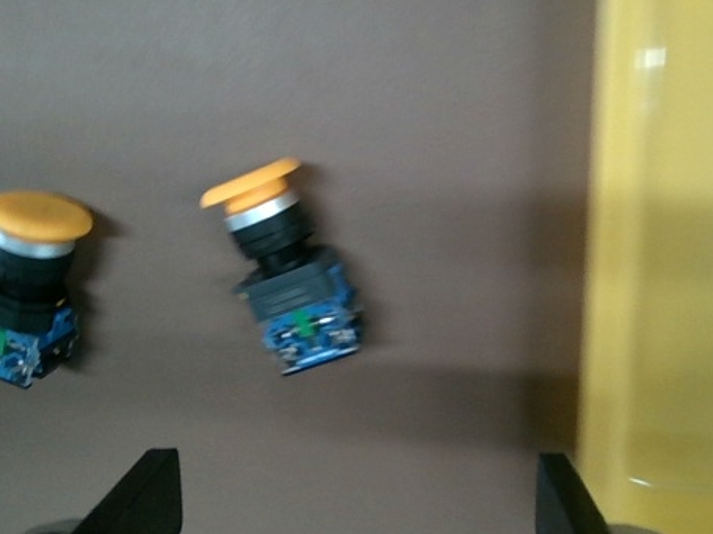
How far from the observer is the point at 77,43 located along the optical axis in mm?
257

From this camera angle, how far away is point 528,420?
26.1cm

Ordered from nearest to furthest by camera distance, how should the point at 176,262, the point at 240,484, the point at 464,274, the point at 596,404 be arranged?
the point at 596,404 < the point at 464,274 < the point at 176,262 < the point at 240,484

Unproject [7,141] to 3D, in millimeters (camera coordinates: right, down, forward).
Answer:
(-152, -55, 273)

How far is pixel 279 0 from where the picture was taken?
0.238 m

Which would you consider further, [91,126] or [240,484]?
[240,484]

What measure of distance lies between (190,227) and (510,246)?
0.137 meters

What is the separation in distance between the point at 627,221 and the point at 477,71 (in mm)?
81

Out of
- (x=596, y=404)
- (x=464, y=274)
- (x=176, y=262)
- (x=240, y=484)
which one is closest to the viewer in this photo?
(x=596, y=404)

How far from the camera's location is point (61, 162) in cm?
27.1

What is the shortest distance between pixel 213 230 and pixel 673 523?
0.230m

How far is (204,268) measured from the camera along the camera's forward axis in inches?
10.69

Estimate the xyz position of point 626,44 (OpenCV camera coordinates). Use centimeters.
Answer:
(8.9, -7.4, 19.1)

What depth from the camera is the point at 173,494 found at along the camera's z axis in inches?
5.97

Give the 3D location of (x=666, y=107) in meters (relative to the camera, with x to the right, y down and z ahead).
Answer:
(0.118, -0.061, 0.219)

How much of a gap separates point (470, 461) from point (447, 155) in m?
0.136

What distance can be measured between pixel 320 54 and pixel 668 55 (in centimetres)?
13.4

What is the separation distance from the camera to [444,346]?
0.260 meters

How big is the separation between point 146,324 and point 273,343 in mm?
73

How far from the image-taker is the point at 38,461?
0.311 meters

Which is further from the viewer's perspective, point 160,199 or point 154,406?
point 154,406

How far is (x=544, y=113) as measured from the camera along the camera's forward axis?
229 mm

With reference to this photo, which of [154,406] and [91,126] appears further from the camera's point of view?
[154,406]
